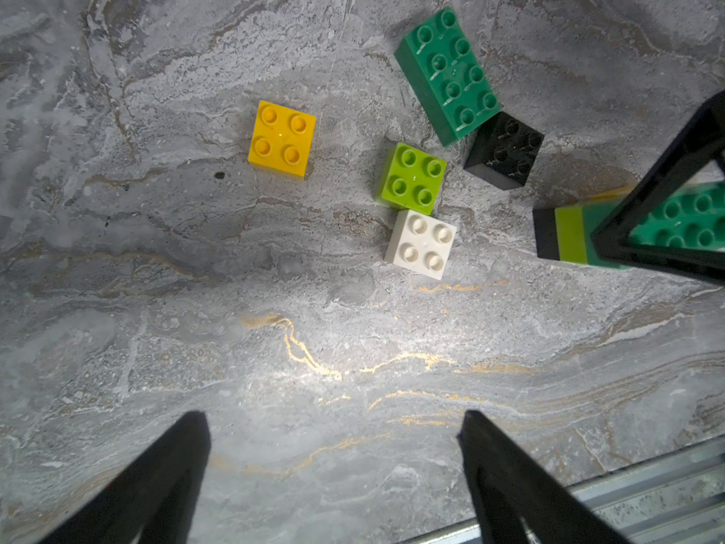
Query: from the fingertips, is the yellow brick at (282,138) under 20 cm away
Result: Yes.
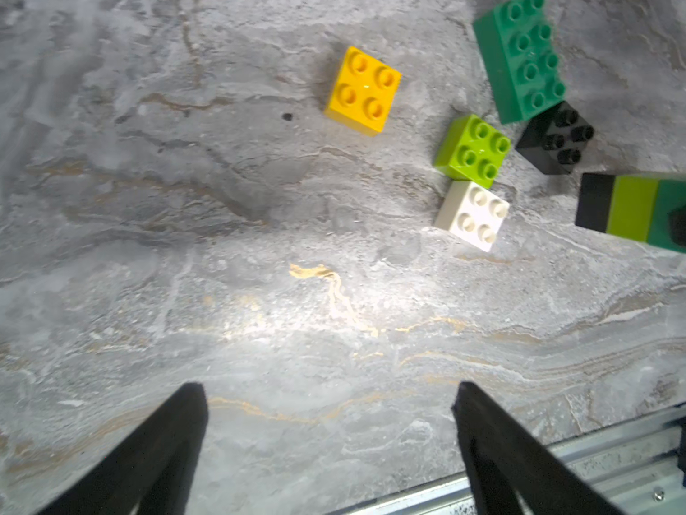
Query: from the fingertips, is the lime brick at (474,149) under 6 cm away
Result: No.
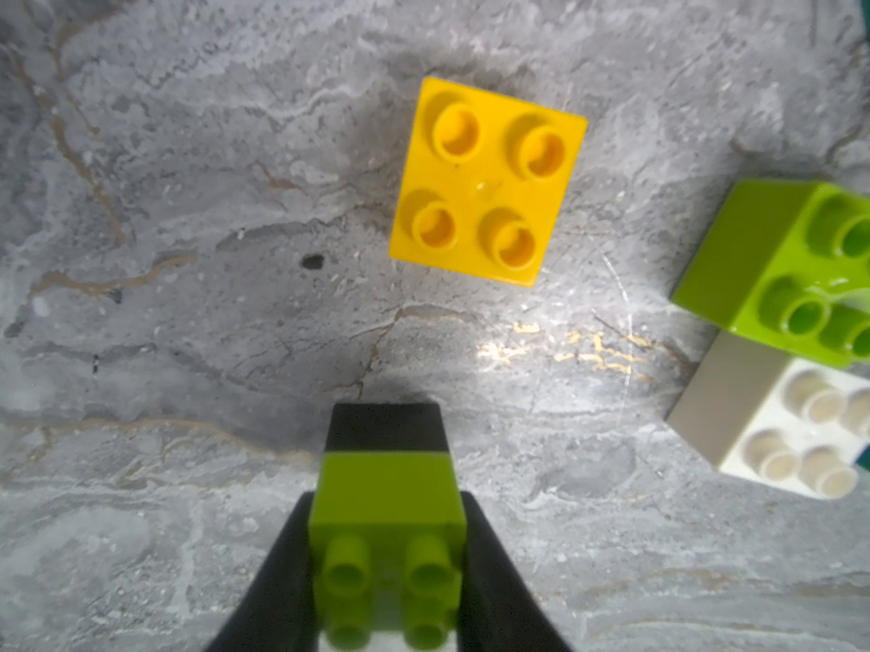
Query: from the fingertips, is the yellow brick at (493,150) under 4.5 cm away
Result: No.
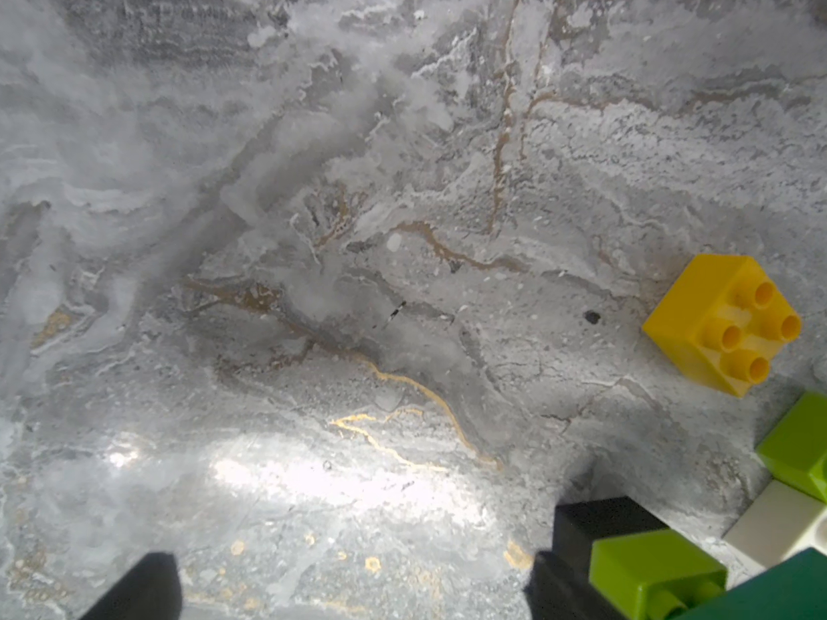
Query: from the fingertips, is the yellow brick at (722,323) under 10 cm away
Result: No.
